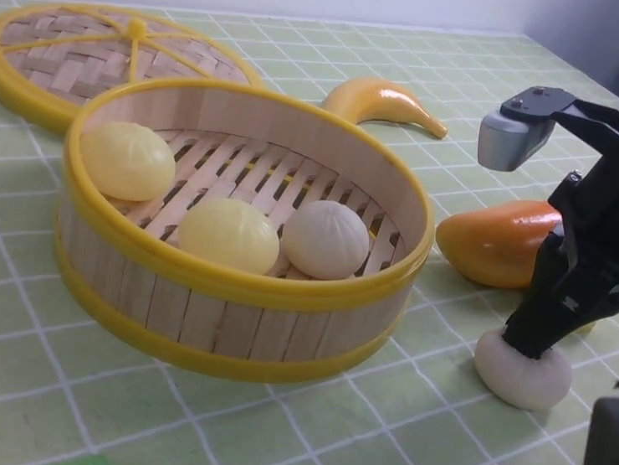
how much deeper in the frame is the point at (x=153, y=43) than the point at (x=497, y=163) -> Around 0.258 m, I think.
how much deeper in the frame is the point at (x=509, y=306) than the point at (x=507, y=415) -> Around 0.101 m, I think.
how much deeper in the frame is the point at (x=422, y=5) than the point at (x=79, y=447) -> Around 0.695 m, I think.
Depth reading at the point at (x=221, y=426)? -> Around 0.371 m.
